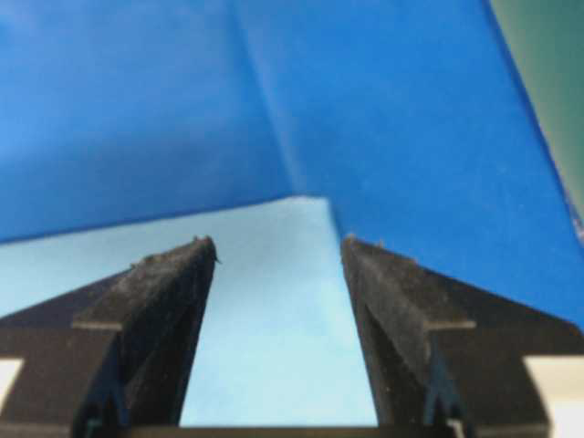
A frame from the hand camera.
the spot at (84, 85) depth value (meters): 0.32
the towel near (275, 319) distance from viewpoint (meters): 0.29
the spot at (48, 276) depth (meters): 0.28
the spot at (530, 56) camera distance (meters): 0.38
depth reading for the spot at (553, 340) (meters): 0.08
